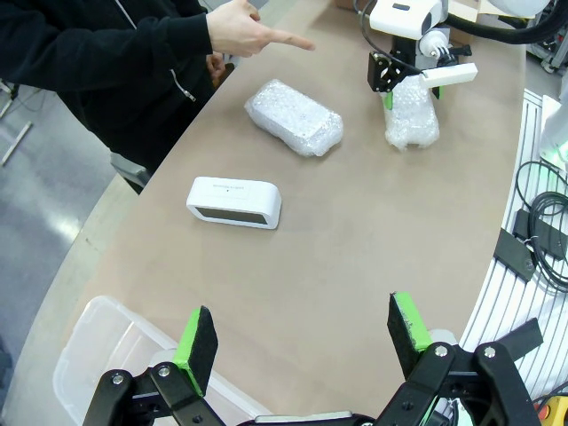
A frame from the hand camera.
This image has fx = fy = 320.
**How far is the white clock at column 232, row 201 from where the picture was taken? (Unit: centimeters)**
approx. 45.1cm

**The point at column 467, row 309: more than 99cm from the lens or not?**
no

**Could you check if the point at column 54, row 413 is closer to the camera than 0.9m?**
no

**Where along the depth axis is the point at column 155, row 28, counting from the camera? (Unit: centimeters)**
approx. 40.0cm

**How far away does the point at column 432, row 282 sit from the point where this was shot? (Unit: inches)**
approx. 17.0in

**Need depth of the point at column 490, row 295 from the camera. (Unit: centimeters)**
approx. 53.2cm

